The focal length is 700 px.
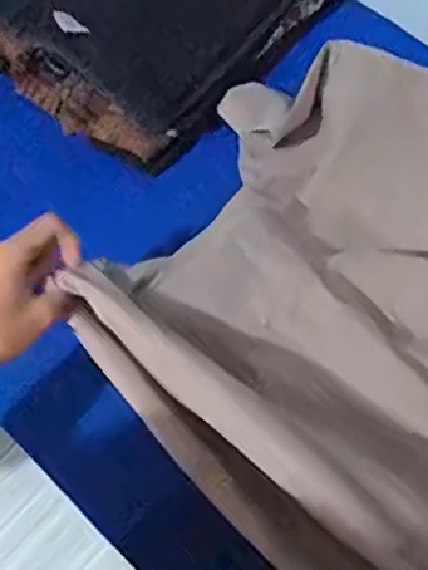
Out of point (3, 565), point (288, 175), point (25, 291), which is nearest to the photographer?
point (25, 291)

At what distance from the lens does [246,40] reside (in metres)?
0.757

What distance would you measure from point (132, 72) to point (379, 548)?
0.520 metres

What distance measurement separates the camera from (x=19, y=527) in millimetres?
1361

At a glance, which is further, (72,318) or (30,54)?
(30,54)

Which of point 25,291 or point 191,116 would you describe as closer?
point 25,291

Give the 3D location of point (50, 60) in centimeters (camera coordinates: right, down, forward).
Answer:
(-17.8, -24.4, 74.8)

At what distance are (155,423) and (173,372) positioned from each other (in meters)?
0.045

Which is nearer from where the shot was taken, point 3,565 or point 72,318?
point 72,318

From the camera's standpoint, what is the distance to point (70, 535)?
4.432ft

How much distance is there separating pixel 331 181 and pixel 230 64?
0.170 m

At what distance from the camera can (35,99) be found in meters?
0.757

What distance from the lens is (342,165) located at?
73.7cm

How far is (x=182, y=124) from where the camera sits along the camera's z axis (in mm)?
758

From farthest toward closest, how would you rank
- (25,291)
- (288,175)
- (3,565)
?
(3,565) > (288,175) > (25,291)

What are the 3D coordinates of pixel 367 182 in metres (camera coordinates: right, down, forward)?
(0.158, -0.106, 0.728)

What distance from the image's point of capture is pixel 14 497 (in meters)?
1.384

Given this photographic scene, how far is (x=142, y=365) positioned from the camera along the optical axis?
1.777ft

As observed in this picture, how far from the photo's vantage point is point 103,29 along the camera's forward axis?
0.737 m

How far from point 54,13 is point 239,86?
0.207 m

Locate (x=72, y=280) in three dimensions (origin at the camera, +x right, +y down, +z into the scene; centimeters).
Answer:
(-10.5, -0.3, 51.2)

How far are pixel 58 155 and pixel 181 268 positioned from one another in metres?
0.271

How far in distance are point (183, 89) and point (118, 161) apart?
0.343 feet
